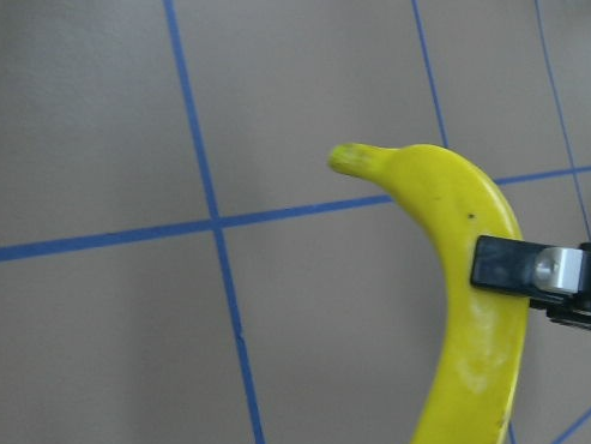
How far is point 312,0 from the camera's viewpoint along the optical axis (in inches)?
25.33

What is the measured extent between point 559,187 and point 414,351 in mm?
513

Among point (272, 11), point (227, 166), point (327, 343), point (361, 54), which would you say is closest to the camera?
point (227, 166)

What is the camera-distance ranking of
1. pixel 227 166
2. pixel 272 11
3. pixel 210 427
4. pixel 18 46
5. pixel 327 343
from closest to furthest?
pixel 18 46
pixel 210 427
pixel 227 166
pixel 327 343
pixel 272 11

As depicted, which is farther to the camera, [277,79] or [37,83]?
[277,79]

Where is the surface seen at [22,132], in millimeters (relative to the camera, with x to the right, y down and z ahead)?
(-199, -65, 406)

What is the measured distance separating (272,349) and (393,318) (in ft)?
0.583

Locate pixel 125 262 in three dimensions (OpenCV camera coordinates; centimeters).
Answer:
(-13.4, 3.2, 43.8)

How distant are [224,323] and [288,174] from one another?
6.68 inches

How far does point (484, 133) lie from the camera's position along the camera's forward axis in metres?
0.846

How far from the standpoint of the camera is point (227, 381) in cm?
47.6

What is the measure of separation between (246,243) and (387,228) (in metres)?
0.207

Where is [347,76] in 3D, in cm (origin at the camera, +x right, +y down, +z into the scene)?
(6.1, -17.1, 65.8)

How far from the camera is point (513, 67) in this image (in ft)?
3.118

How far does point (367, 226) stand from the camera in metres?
0.632

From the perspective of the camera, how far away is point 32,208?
401 millimetres

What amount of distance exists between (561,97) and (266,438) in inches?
34.97

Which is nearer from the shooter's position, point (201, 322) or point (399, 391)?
point (201, 322)

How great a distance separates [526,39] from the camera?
1008 mm

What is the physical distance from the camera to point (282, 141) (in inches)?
22.50

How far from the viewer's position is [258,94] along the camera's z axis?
1.847 feet

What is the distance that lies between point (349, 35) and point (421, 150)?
1.376 feet

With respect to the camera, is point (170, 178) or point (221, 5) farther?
point (221, 5)
